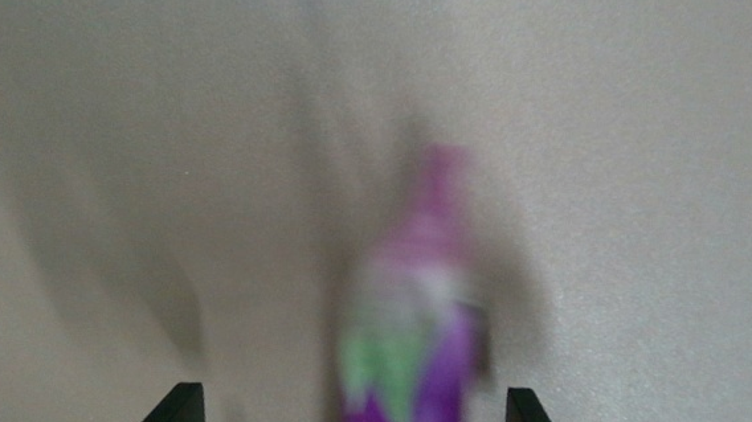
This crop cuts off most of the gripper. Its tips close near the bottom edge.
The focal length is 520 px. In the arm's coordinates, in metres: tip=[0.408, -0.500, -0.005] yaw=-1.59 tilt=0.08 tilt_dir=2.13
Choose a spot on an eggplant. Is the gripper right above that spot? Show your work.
Eggplant: at (409, 404)
Going straight down, the gripper lands at: (355, 416)
Gap right in the image ≈ 0.019 m
Gap up in the image ≈ 0.013 m
Image right, in the arm's axes = (cos(yaw), sin(yaw)) = (cos(-1.59), sin(-1.59)) = (-0.019, -1.000)
Image up, in the arm's axes = (-sin(yaw), cos(yaw)) = (1.000, -0.019)
Move = gap right × image right + gap up × image up = 0.019 × (-0.019, -1.000) + 0.013 × (1.000, -0.019) = (0.013, -0.019) m
Goal = tip + move = (0.408, -0.500) + (0.013, -0.019) = (0.421, -0.519) m
Distance to move = √(0.013² + (-0.019)²) = 0.023 m
Lined up (within 0.02 m)? 0.023 ≥ 0.02, so no
